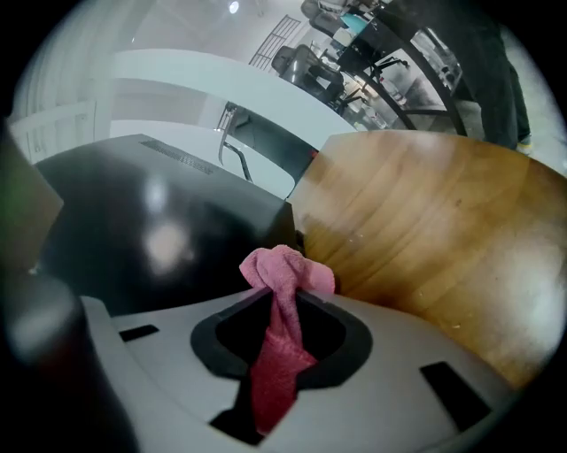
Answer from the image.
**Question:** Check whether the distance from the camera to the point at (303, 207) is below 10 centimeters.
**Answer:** no

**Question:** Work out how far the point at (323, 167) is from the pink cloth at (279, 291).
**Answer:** 0.308 meters

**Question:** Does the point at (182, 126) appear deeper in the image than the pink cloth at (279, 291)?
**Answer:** yes

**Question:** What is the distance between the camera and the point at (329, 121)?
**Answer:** 0.592 meters

